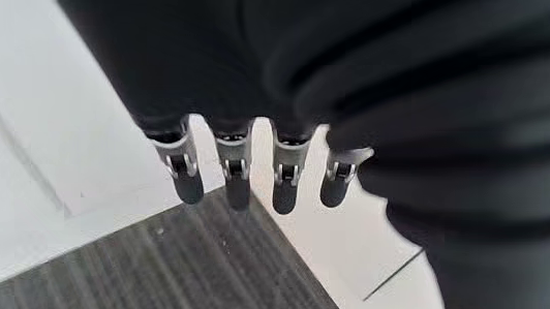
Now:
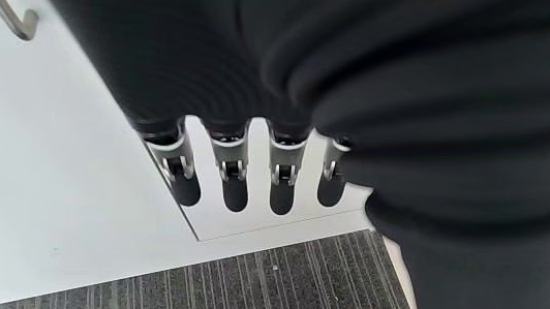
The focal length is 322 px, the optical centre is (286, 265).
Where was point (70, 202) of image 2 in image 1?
out of view
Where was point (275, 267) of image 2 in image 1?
[160, 230]
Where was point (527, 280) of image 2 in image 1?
on the gripper
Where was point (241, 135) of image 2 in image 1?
on the gripper
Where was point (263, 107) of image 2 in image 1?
on the gripper
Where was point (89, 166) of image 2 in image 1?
out of view
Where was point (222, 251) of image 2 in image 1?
[100, 228]
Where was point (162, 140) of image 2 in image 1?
on the gripper
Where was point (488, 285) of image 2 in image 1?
on the gripper
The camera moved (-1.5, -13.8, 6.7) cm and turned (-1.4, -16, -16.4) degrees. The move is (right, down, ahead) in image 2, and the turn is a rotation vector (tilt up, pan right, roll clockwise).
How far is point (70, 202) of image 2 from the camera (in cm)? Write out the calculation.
Same point in image 1: out of view, so can't triangulate
Depth by eye ≈ 44.7 cm
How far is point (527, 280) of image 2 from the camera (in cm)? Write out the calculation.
Same point in image 1: it moves with the camera, so can't triangulate
Depth by eye ≈ 5.9 cm
